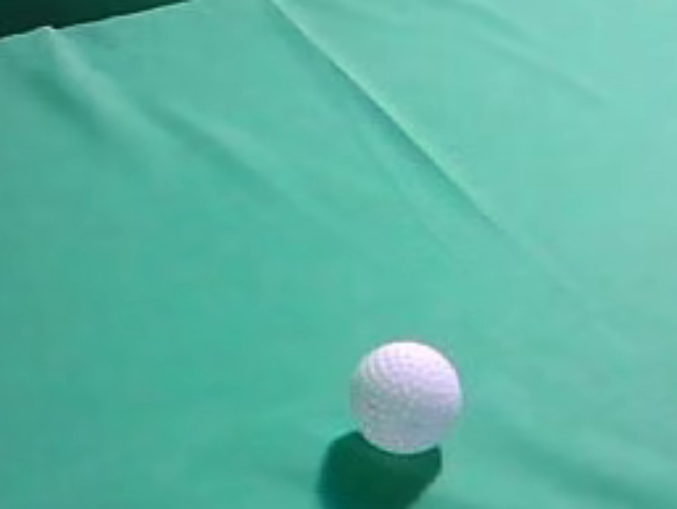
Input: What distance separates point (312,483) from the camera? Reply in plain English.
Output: Point (312,483) sits about 44.8 cm away.
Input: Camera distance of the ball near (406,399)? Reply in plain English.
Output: The depth is 43.3 cm.
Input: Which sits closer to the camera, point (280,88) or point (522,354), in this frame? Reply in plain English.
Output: Pretty sure it's point (522,354).
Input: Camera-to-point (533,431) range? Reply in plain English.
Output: Depth: 46.7 cm.
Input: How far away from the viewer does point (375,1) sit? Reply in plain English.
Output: It's about 77.1 cm away.
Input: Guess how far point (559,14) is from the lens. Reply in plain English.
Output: About 75.1 cm from the camera.
